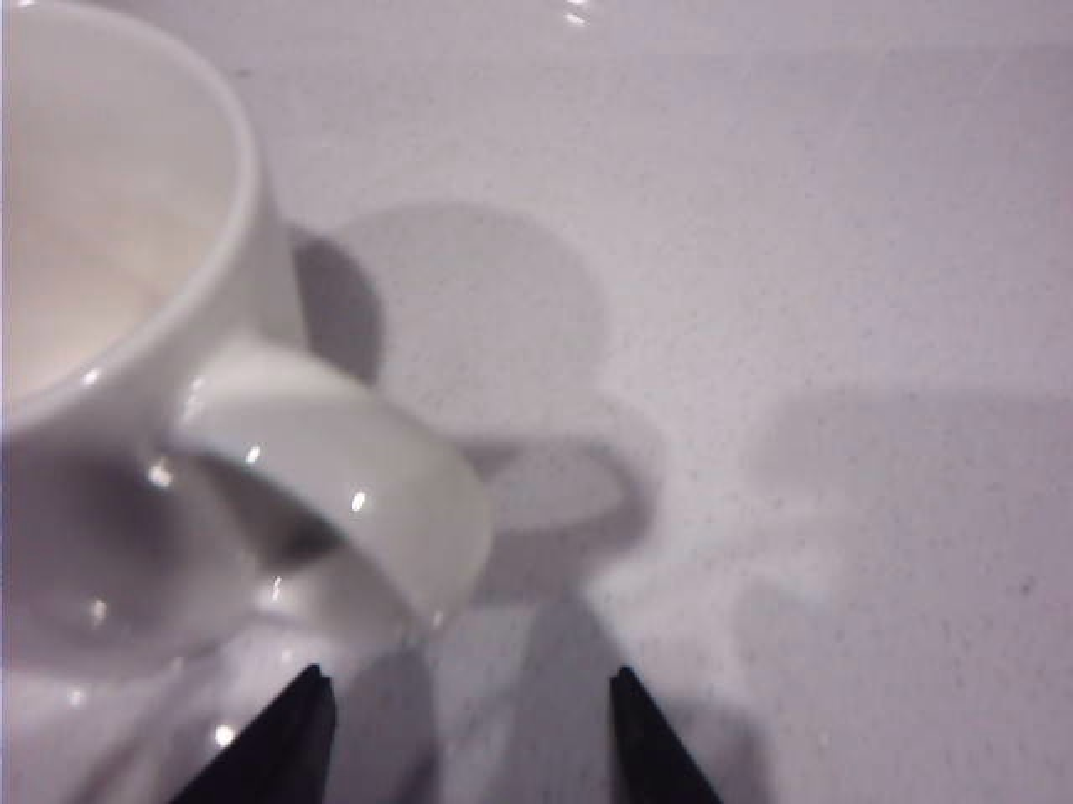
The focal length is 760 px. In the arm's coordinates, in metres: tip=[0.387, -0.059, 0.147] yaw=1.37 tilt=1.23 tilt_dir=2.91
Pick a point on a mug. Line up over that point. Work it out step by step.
Mug: at (158, 364)
Spot straight below the gripper: (471, 802)
Offset right in the picture: about -0.038 m
Offset up in the picture: about 0.026 m
Picture right, in the arm's axes = (cos(yaw), sin(yaw)) = (cos(1.37), sin(1.37)) = (0.199, 0.980)
Picture up, in the arm's axes = (-sin(yaw), cos(yaw)) = (-0.980, 0.199)
Move = offset right * picture right + offset up * picture up = -0.038 * (0.199, 0.980) + 0.026 * (-0.980, 0.199) = (-0.033, -0.032) m
Goal = tip + move = (0.387, -0.059) + (-0.033, -0.032) = (0.354, -0.091) m
Distance to move = sqrt((-0.033)^2 + (-0.032)^2) = 0.046 m
Already lined up (within 0.02 m)? 0.046 >= 0.02, so no
